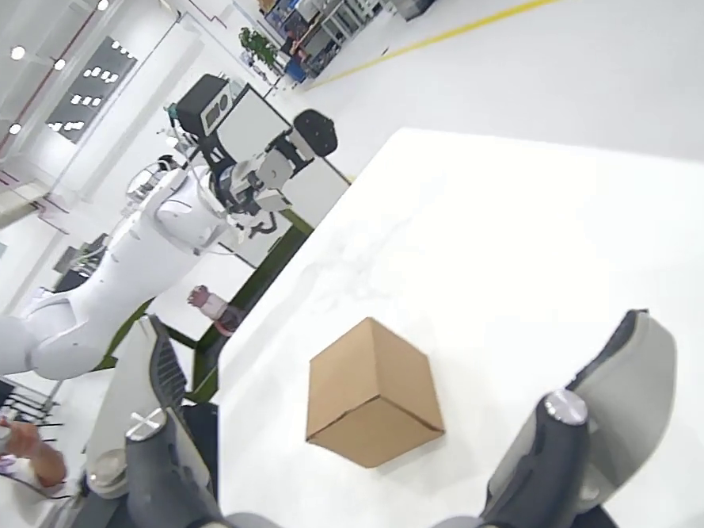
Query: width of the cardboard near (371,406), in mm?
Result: ~118 mm
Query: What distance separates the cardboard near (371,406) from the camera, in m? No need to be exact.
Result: ~0.27 m
